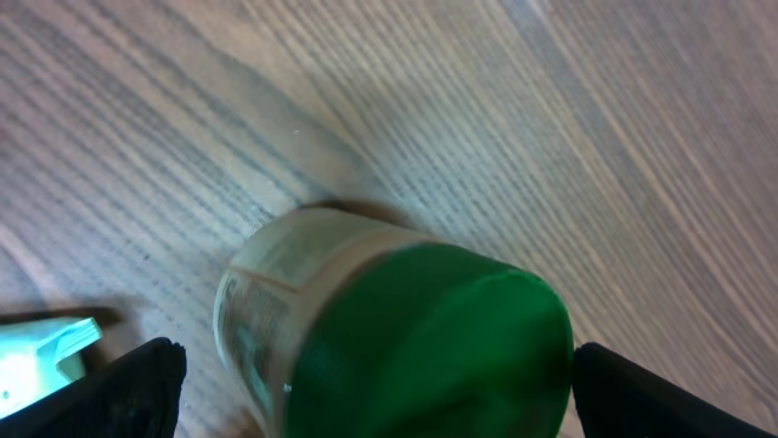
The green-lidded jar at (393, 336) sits 26 mm from the gripper's fingertips.
